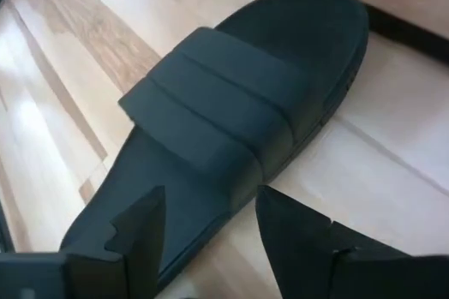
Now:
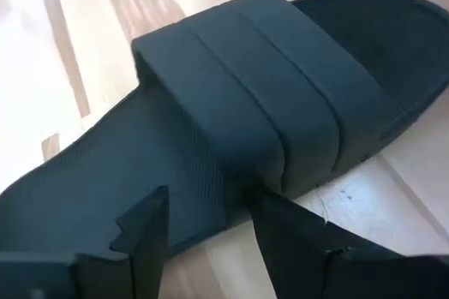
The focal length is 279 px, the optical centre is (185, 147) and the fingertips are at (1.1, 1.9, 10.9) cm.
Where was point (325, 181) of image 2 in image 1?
[295, 153]
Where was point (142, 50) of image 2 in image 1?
[127, 108]
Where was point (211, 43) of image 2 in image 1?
[172, 89]
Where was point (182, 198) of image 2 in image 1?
[192, 200]
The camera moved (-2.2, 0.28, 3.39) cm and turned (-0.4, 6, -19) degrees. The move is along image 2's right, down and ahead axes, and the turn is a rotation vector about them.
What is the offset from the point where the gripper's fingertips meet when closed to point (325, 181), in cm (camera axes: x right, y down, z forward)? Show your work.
Same point in image 1: (295, 153)
Lens distortion: small
With the camera's turn undone = (295, 153) rotated by (0.4, -6, 19) degrees = (256, 180)
Shift in x = 256 - 325 = -69 px
Pixels from centre = 256 - 185 = 71 px
Depth = (focal length * move right - pixels from centre * move ahead) / shift = (279 * (-2.2) - 71 * 3.39) / (-69) = (-613.8 - 240.69) / (-69) = -854.49 / (-69) = 12.4 cm
Right of the camera = (x - centre x) * depth / focal length = (325 - 185) * 12.4 / 279 = 6.2 cm
Down from the camera = (y - centre y) * depth / focal length = (181 - 147) * 12.4 / 279 = 1.5 cm
From the fingertips = (right, down, depth) - fingertips = (6.2, 1.5, 12.4) - (1.1, 1.9, 10.9) = (5.1, -0.4, 1.5) cm
Between the fingers? no
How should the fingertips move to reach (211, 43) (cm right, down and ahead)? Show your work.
Same point in image 1: (172, 89)
Lens distortion: small
With the camera's turn undone = (172, 89) rotated by (0.4, -6, 19) degrees = (163, 81)
Shift in x = 163 - 211 = -48 px
Pixels from centre = 163 - 185 = -22 px
Depth = (focal length * move right - pixels from centre * move ahead) / shift = (279 * (-2.2) - (-22) * 3.39) / (-48) = (-613.8 - (-74.58)) / (-48) = -539.22 / (-48) = 11.2 cm
Right of the camera = (x - centre x) * depth / focal length = (211 - 185) * 11.2 / 279 = 1.0 cm
Down from the camera = (y - centre y) * depth / focal length = (43 - 147) * 11.2 / 279 = -4.2 cm
From the fingertips = (right, down, depth) - fingertips = (1.0, -4.2, 11.2) - (1.1, 1.9, 10.9) = (-0.1, -6.1, 0.3) cm
Between the fingers? no
